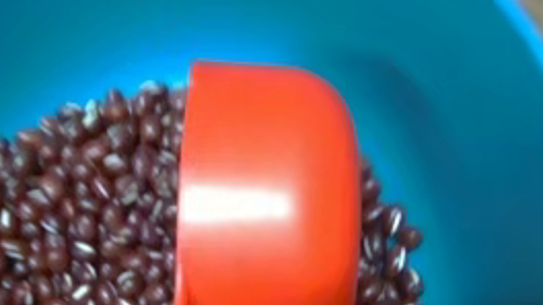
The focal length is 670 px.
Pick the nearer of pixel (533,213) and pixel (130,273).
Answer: Should be pixel (533,213).
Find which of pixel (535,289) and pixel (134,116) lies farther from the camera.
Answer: Pixel (134,116), I'd say.
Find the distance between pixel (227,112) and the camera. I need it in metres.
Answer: Close to 0.108 metres.
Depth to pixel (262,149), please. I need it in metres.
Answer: The depth is 0.105 metres.
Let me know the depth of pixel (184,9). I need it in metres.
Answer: Close to 0.179 metres.
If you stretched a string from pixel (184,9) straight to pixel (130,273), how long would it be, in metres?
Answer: My estimate is 0.070 metres.
